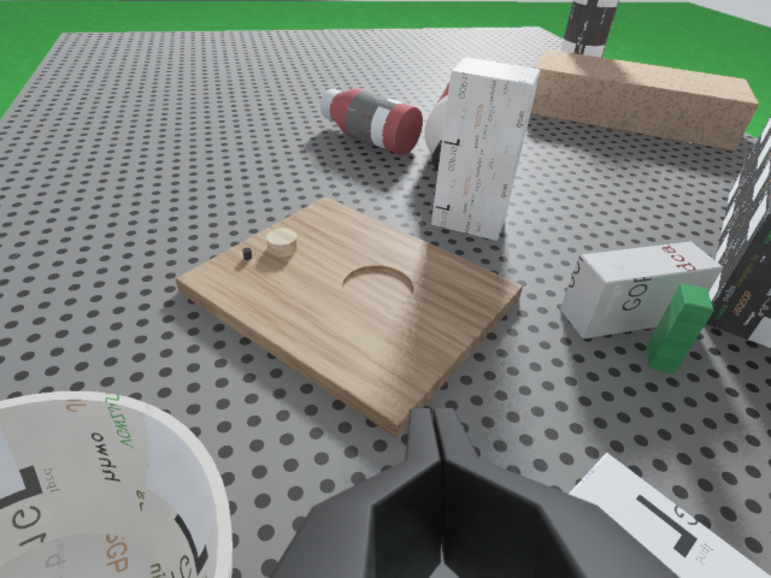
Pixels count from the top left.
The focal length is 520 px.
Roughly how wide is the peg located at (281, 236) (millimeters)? 20 mm
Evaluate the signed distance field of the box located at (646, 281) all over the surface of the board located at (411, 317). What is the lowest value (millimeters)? 26 mm
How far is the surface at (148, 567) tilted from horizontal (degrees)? 0 deg
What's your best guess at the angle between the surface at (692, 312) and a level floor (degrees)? 89 deg
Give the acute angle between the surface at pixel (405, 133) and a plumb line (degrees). 0 deg
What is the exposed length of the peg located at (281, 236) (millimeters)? 10 mm
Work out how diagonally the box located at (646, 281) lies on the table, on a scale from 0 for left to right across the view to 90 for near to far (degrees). 15 deg
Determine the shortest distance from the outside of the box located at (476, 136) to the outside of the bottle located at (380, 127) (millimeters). 87 mm
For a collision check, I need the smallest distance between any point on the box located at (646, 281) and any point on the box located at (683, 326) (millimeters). 14 mm
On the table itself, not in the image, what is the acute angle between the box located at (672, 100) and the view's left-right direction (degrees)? 21 deg
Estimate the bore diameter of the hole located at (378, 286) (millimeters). 46 mm
